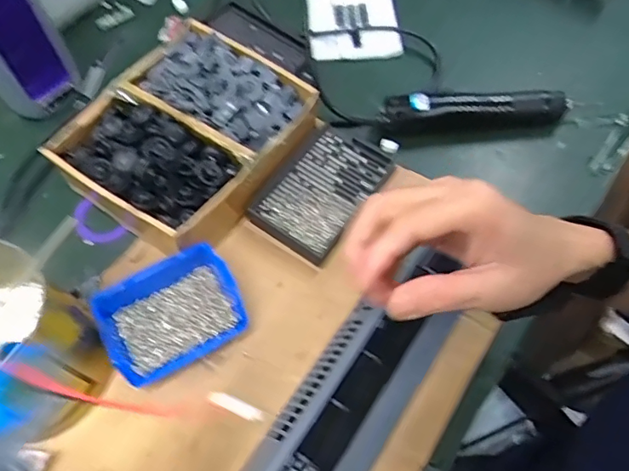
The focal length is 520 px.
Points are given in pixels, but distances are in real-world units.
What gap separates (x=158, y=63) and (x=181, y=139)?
0.325ft

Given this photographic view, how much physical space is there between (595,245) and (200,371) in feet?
1.05

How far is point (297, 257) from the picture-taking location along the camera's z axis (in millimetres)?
500

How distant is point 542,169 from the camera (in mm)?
576

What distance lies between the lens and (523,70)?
1.01 metres

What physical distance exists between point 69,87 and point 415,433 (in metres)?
0.50

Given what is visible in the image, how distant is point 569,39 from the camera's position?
2.996ft

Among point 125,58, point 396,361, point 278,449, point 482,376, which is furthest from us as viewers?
point 125,58

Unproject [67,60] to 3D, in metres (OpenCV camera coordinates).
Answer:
(-0.268, -0.190, 0.567)

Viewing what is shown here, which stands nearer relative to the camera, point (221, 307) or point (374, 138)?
point (221, 307)

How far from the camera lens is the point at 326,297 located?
0.48m

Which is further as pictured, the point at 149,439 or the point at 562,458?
the point at 562,458

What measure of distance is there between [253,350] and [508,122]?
1.227 feet

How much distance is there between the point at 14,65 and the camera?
0.52m

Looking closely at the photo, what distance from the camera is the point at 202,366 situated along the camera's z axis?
0.45m

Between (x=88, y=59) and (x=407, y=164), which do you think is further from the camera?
(x=88, y=59)

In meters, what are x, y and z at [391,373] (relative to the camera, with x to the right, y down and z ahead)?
(0.059, 0.106, 0.398)

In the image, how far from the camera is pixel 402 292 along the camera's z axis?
0.28 m

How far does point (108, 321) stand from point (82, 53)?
0.37 metres

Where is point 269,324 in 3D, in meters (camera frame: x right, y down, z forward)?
(-0.041, 0.081, 0.474)

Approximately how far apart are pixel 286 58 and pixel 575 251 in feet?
1.41

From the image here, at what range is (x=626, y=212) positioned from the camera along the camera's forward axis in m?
1.00

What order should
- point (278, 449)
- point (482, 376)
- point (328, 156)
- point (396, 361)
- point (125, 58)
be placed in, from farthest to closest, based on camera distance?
point (125, 58)
point (328, 156)
point (482, 376)
point (396, 361)
point (278, 449)
